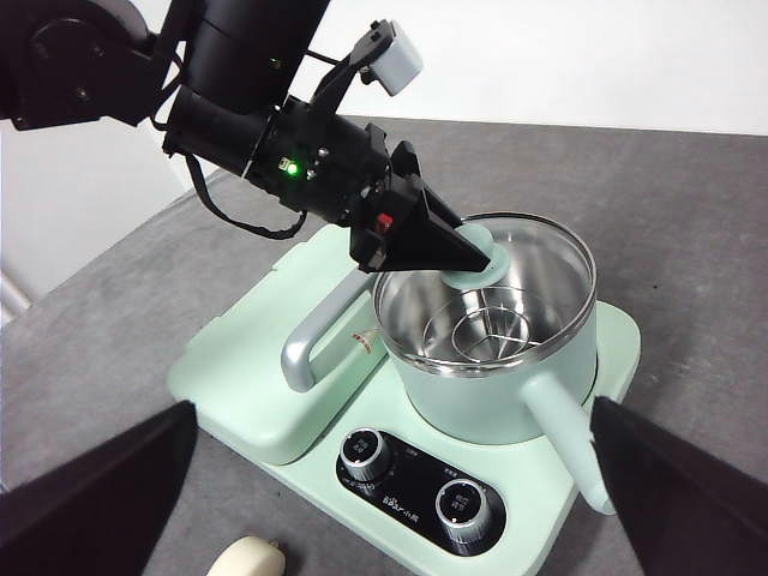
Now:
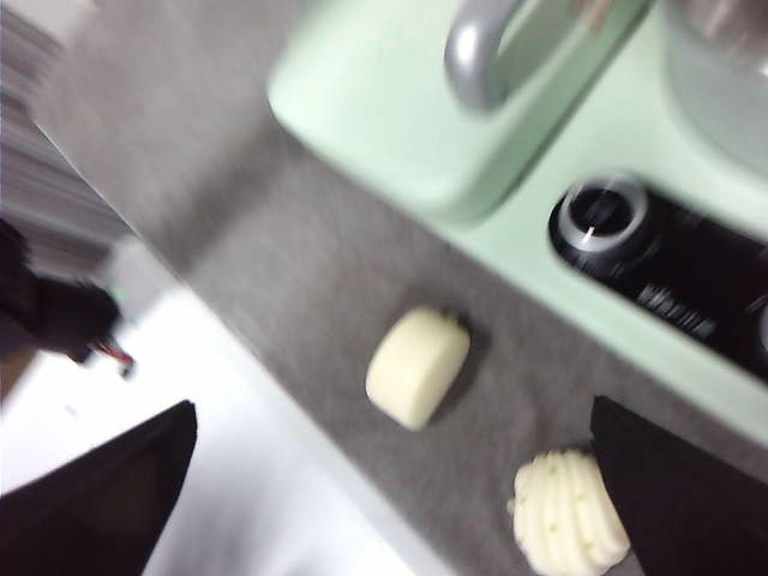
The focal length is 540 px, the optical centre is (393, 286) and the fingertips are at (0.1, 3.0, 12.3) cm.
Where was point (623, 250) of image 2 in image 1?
[372, 470]
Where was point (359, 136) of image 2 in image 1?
[225, 403]
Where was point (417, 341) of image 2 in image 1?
[243, 554]
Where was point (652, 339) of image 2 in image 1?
[390, 531]
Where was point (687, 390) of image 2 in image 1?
[409, 562]
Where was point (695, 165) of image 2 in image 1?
[416, 423]
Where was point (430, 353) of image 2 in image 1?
[252, 562]
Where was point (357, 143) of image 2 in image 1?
[223, 407]
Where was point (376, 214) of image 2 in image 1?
[228, 471]
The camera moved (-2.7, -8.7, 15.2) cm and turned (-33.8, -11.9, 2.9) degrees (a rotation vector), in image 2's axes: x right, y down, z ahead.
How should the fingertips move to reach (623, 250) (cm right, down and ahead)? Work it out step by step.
Match in image 1: (372, 470)
Lens distortion: small
With the camera's turn undone = (372, 470) rotated by (33.8, 11.9, -2.9) degrees = (489, 139)
Shift in x = 489 - 623 = -134 px
Pixels from centre = 489 - 393 = 96 px
Depth = (focal length * move right - pixels from centre * move ahead) / shift = (540 * (-2.7) - 96 * 15.2) / (-134) = (-1458 - 1459.2) / (-134) = -2917.2 / (-134) = 21.8 cm
Right of the camera = (x - centre x) * depth / focal length = (623 - 393) * 21.8 / 540 = 9.3 cm
Down from the camera = (y - centre y) * depth / focal length = (250 - 286) * 21.8 / 540 = -1.5 cm
From the fingertips = (right, down, depth) - fingertips = (9.3, -1.5, 21.8) - (0.1, 3.0, 12.3) = (9.2, -4.5, 9.5) cm
Between the fingers? no
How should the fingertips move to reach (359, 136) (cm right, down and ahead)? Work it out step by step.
Match in image 1: (225, 403)
Lens distortion: small
With the camera's turn undone = (225, 403) rotated by (33.8, 11.9, -2.9) degrees = (338, 79)
Shift in y = 79 - 136 = -57 px
Pixels from centre = 79 - 286 = -207 px
Depth = (focal length * move down - pixels from centre * move ahead) / shift = (540 * (-8.7) - (-207) * 15.2) / (-57) = (-4698 - (-3146.4)) / (-57) = -1551.6 / (-57) = 27.2 cm
Right of the camera = (x - centre x) * depth / focal length = (359 - 393) * 27.2 / 540 = -1.7 cm
Down from the camera = (y - centre y) * depth / focal length = (136 - 286) * 27.2 / 540 = -7.6 cm
From the fingertips = (right, down, depth) - fingertips = (-1.7, -7.6, 27.2) - (0.1, 3.0, 12.3) = (-1.8, -10.6, 14.9) cm
Between the fingers? no
